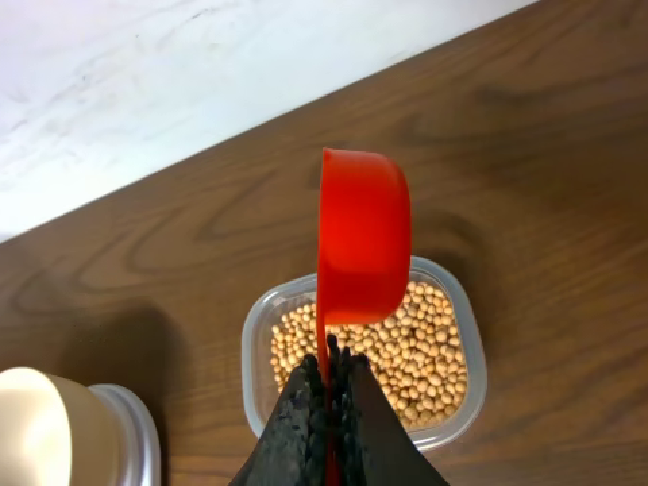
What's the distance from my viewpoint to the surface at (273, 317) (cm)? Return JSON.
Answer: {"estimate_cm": 32.5}
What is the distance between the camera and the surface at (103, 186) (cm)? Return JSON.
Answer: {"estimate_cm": 54.1}
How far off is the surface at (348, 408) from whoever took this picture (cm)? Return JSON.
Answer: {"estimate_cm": 7.5}
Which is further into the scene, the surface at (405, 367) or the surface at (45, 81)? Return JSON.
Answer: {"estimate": "surface at (45, 81)"}
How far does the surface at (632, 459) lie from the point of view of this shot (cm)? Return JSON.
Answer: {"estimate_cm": 26.3}
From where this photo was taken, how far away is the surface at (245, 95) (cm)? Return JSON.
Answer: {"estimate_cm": 44.2}
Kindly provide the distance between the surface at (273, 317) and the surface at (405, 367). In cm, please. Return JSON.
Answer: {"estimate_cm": 10.3}
